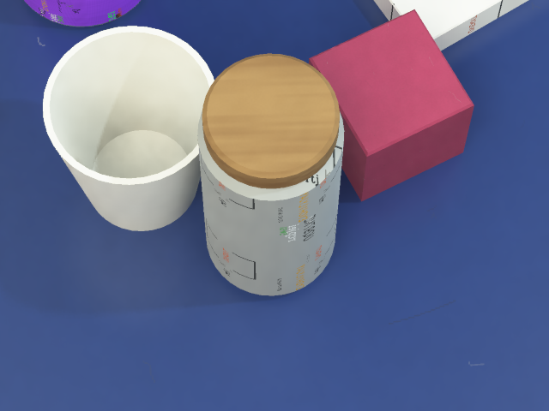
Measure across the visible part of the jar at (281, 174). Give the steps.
True size ~ 6.0 cm
Edge pixels: (201, 174), (340, 174)
Size in the image = 340 - 201 = 139 px
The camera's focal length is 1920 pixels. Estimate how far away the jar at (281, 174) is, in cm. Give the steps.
Depth = focal length * true size / size in the image = 1920 * 6.0 / 139 = 82.9 cm
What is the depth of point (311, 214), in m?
0.832
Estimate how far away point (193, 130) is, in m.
0.917
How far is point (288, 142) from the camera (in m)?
0.791
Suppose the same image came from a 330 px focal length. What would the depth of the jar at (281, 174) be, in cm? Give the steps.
Depth = focal length * true size / size in the image = 330 * 6.0 / 139 = 14.2 cm
